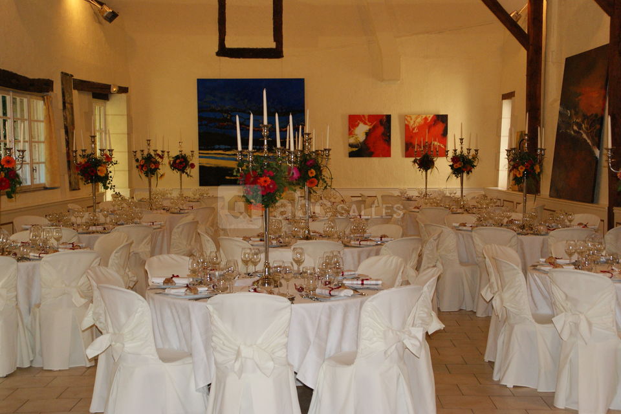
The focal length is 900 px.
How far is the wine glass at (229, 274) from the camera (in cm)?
572.4
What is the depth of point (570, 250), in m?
6.612
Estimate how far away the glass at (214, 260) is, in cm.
630.2
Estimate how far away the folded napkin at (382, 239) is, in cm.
819.3
